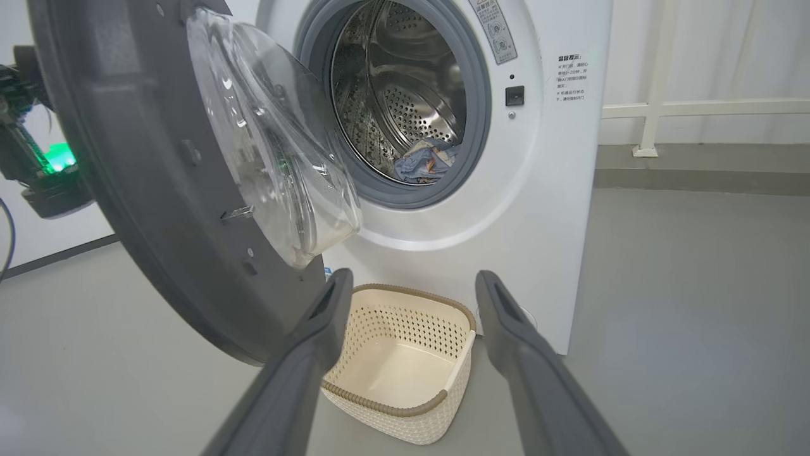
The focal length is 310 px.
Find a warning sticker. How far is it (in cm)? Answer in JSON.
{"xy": [572, 68], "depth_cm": 31.2}
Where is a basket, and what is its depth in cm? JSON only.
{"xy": [395, 382], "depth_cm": 56.8}
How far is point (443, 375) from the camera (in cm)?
56.0
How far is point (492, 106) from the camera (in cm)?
38.4
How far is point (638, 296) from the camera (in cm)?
62.0
